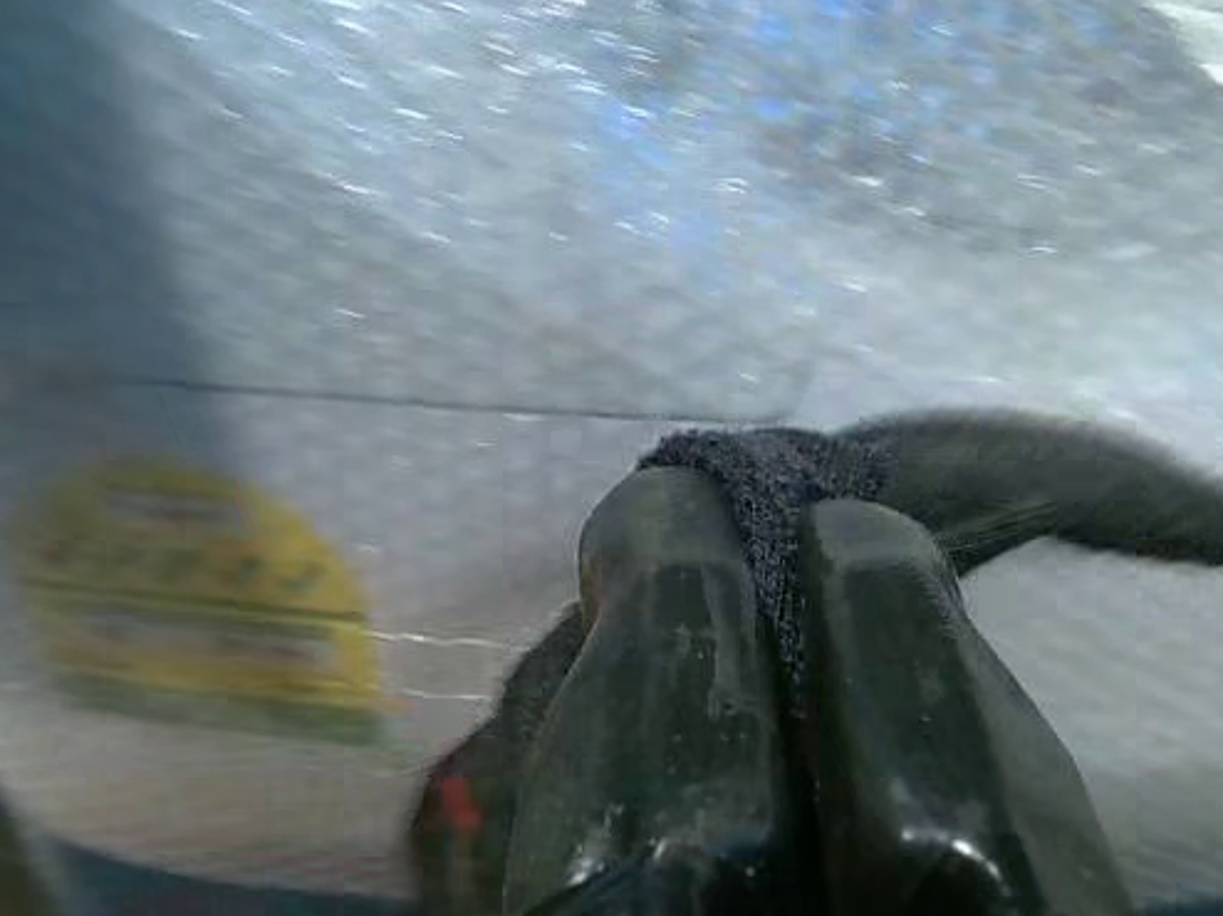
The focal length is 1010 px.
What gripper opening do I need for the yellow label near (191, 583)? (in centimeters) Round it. 8 centimeters
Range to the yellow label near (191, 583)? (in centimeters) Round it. 22 centimeters
